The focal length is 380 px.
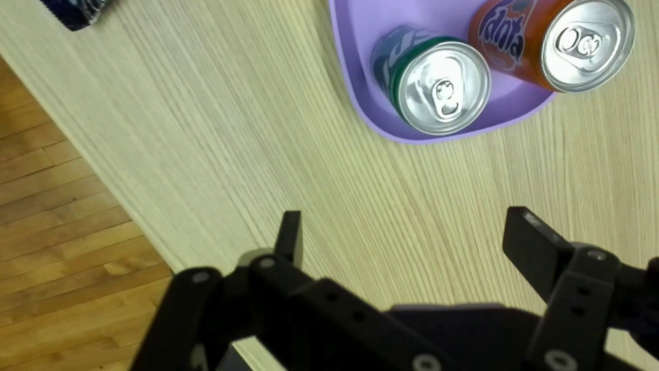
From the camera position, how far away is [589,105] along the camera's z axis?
1.114 ft

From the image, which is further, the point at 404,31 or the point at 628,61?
the point at 628,61

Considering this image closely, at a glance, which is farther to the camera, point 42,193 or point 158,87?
point 42,193

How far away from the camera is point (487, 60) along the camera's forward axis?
278 mm

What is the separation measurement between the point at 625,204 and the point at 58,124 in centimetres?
54.4

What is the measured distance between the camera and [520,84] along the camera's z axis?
1.061ft

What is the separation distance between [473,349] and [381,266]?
0.33m

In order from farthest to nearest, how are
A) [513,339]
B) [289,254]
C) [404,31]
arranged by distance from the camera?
[404,31] > [289,254] > [513,339]

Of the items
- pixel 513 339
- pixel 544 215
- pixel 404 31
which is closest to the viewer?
pixel 513 339

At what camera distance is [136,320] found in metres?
1.33

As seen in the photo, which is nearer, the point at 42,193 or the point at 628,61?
the point at 628,61

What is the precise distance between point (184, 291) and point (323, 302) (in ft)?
0.13

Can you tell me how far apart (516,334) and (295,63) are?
271 mm

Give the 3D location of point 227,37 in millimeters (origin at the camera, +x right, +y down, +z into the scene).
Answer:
(-84, -114, 298)

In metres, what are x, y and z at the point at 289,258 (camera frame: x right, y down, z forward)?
(-0.014, 0.025, 0.121)

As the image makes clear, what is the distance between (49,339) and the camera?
135.6cm

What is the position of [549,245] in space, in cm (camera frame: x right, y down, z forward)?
(7.2, 2.1, 12.5)

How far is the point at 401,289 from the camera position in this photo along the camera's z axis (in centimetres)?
41.9

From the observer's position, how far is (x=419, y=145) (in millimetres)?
346

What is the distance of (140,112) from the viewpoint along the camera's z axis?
1.046 feet

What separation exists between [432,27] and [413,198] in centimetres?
15.6

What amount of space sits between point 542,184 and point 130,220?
3.798 feet

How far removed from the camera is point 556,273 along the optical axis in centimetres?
12.3
